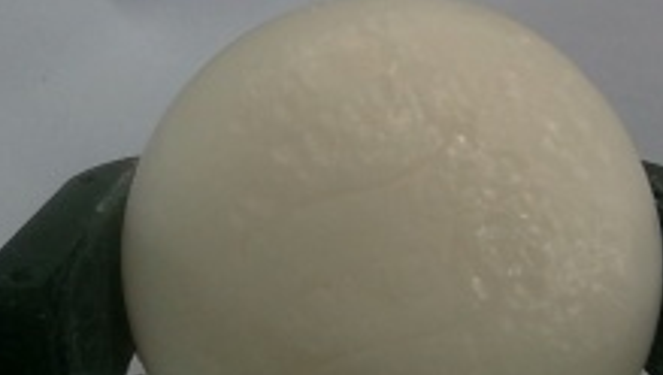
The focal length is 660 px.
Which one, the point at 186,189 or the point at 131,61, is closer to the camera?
the point at 186,189

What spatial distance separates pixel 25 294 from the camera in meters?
0.066

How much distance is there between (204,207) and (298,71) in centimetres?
1.9

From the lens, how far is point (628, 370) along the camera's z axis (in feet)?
0.246

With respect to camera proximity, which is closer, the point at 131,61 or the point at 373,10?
the point at 373,10

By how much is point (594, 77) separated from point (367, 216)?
0.374 ft

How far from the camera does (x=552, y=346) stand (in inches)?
2.81

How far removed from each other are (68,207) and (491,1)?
4.92 inches

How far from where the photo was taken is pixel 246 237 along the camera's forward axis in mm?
74

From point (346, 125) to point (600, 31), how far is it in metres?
0.118

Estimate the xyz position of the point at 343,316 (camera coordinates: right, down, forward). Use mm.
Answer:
(1, 14, 72)

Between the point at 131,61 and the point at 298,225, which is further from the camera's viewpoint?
the point at 131,61

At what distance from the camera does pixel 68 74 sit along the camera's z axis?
180 millimetres

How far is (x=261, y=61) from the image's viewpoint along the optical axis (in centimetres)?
7.6

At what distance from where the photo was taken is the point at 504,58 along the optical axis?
7.6 centimetres

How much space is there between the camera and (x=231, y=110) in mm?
76

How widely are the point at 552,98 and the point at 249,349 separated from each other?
4.5 cm

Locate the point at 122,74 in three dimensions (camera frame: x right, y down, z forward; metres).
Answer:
(-0.057, -0.031, 0.178)

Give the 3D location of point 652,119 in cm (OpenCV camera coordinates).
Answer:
(7.8, -1.7, 16.0)

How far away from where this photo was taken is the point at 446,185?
7.2 centimetres

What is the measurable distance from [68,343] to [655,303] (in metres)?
0.066
